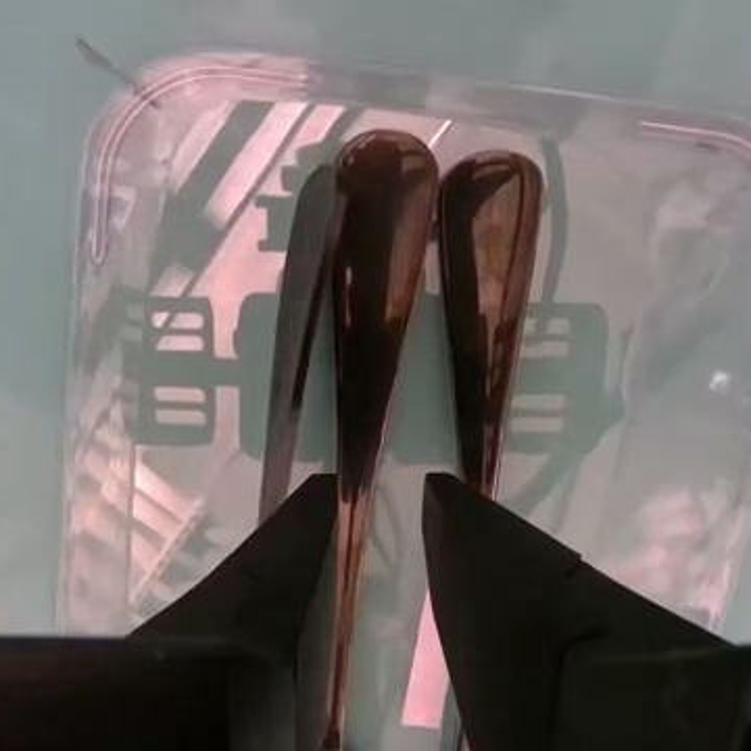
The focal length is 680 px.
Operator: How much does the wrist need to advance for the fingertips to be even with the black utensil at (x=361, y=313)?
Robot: It's 3.4cm.
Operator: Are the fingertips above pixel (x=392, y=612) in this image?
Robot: Yes.
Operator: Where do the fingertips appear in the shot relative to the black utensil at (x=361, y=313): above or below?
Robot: The fingertips appear below the black utensil at (x=361, y=313) in the shot.
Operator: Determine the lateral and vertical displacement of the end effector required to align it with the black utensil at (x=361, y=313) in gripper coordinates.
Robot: Go 0.1cm to the left and 2.2cm up.
